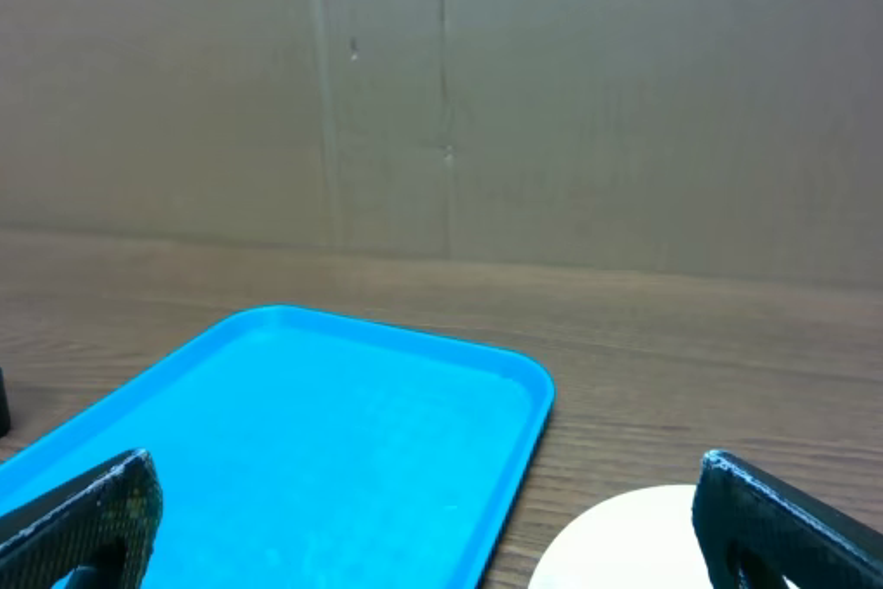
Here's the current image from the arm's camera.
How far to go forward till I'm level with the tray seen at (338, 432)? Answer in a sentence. Measured along the approach axis, the fingertips are short of the tray seen at (338, 432) by 22.8cm.
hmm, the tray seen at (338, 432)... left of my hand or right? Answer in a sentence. From the hand's current position, the tray seen at (338, 432) is to the left.
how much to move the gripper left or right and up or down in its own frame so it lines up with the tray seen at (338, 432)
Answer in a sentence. The in-plane displacement from the gripper axis to the tray seen at (338, 432) amounts to 5.9cm to the left and 18.2cm down.
